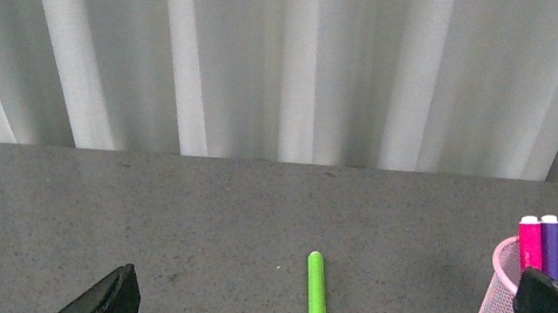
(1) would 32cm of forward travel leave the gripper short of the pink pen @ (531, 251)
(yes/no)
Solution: no
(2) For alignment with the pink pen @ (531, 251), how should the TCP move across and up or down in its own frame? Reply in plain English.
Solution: The alignment correction needed for the pink pen @ (531, 251) in the tool frame is 6.9in to the right and 5.6in down.
